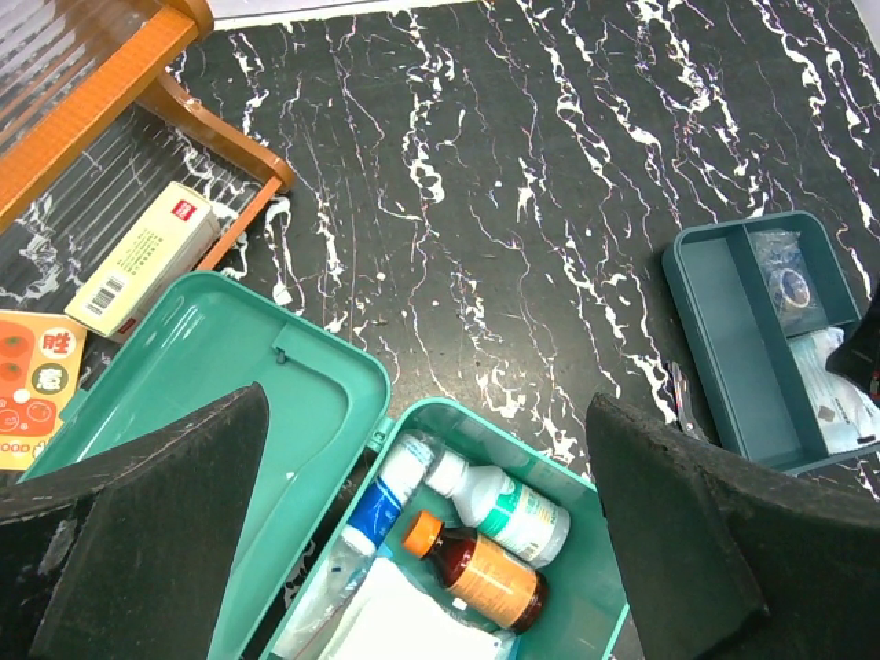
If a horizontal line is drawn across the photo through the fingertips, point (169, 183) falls above it.
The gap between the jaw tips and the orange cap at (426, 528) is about 237 mm.
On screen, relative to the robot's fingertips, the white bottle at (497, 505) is lower.
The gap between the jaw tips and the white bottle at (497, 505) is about 237 mm.
